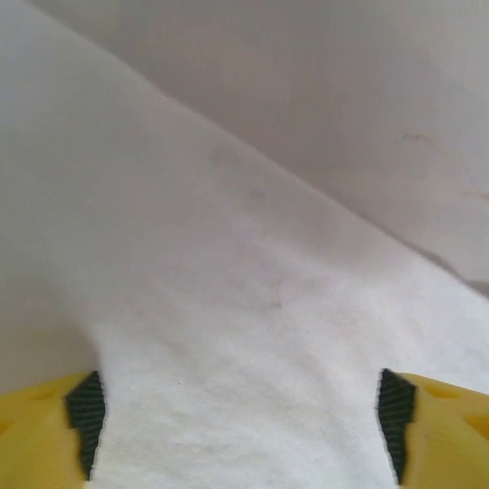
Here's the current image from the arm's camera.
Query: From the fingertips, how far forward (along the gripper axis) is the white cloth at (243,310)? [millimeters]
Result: ~22 millimeters
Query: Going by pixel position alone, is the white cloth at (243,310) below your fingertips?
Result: no
